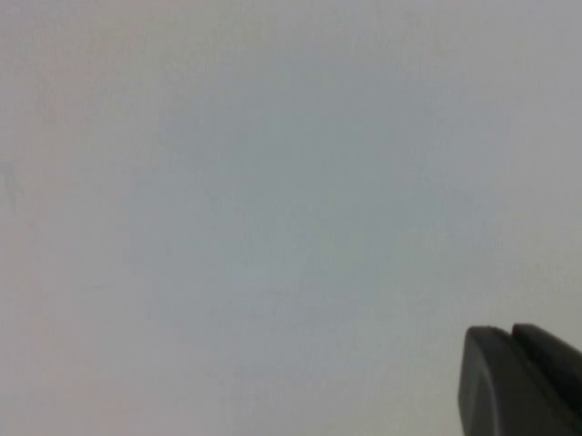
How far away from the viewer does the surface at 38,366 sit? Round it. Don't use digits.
Thirty-one centimetres.
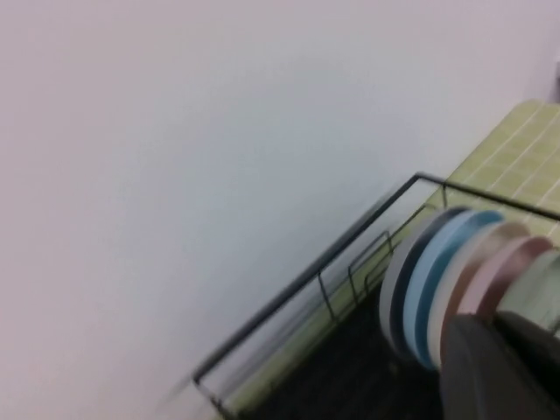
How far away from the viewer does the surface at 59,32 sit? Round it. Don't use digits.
Thirty-four centimetres.
